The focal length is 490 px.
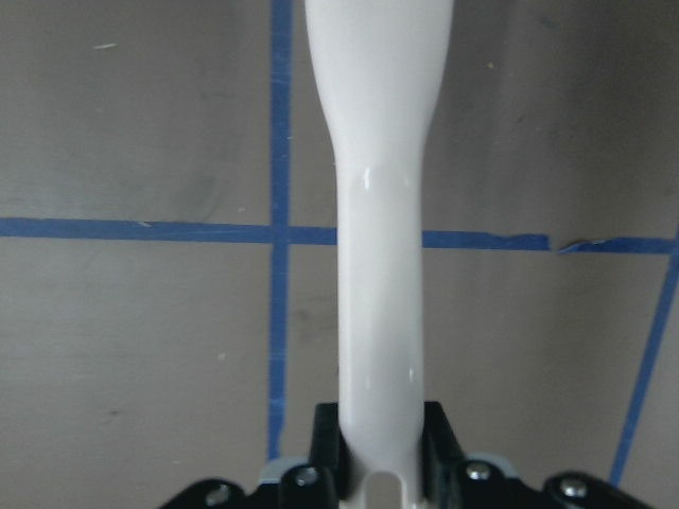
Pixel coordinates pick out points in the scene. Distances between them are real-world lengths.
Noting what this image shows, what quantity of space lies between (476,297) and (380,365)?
170 mm

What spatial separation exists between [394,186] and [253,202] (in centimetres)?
13.5

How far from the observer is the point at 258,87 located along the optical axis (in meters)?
0.237

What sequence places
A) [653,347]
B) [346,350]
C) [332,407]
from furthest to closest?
[653,347], [332,407], [346,350]

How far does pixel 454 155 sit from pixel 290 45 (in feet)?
0.326

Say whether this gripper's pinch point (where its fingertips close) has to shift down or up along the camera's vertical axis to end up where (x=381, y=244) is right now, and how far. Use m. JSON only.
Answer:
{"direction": "up", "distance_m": 0.061}

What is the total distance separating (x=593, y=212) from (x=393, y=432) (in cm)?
21.0

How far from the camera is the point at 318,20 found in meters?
0.132

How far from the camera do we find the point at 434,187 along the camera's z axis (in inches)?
10.36

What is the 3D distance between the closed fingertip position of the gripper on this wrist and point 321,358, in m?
0.130

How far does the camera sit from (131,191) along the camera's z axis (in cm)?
24.5

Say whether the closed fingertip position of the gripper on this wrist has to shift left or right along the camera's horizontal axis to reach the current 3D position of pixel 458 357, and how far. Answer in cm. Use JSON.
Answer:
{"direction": "right", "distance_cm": 5.9}

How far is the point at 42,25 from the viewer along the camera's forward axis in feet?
0.714

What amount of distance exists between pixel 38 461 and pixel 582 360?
336 mm

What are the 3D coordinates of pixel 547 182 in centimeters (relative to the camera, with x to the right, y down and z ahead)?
(11.4, -4.0, 27.0)

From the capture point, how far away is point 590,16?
0.802 ft

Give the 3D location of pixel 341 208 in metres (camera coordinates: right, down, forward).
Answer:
(0.000, -0.013, 0.137)

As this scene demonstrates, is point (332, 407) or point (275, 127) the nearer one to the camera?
point (332, 407)

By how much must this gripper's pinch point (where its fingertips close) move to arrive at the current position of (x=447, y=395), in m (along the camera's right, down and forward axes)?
(0.054, 0.029, 0.146)

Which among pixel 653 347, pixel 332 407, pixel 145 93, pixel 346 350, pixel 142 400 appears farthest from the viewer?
pixel 653 347

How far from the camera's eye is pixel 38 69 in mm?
223

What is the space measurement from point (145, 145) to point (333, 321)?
135 millimetres

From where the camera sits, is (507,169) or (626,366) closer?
(507,169)

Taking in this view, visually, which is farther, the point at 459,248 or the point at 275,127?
the point at 459,248

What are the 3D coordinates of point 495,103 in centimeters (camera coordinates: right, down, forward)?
(8.0, -7.9, 25.3)

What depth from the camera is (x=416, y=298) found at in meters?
0.135

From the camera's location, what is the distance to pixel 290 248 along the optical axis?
264 mm
